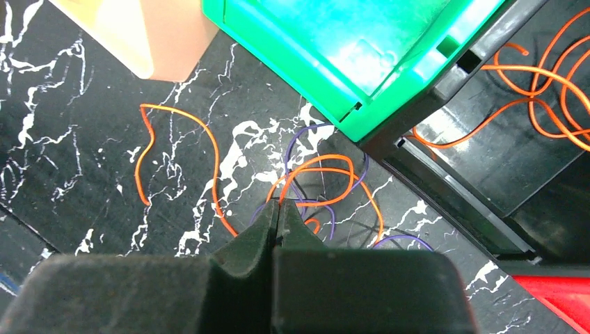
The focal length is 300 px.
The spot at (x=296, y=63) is 42 mm above the table.
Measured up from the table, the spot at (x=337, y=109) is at 36 mm.
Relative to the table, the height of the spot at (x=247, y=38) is 36 mm.
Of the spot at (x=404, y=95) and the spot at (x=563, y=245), the spot at (x=563, y=245) is lower.
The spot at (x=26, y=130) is 0 mm above the table.
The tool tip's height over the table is 74 mm.
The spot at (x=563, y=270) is 57 mm above the table.
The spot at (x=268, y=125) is 0 mm above the table.
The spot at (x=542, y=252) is 45 mm above the table.
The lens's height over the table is 212 mm.
